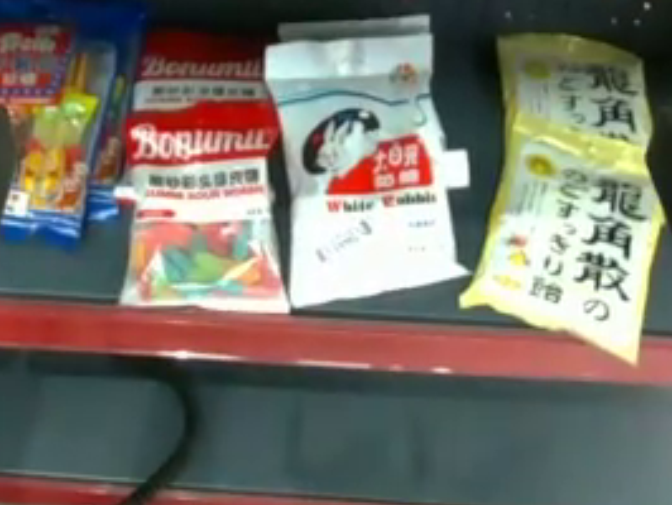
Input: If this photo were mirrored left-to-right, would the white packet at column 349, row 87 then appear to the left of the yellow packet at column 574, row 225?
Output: no
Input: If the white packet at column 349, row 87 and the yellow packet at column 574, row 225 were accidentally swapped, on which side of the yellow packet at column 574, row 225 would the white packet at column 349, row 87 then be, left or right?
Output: right
